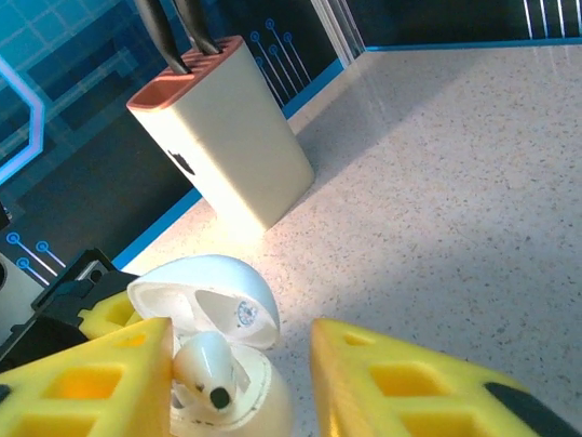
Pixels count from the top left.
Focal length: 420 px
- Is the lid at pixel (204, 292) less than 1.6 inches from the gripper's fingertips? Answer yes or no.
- yes
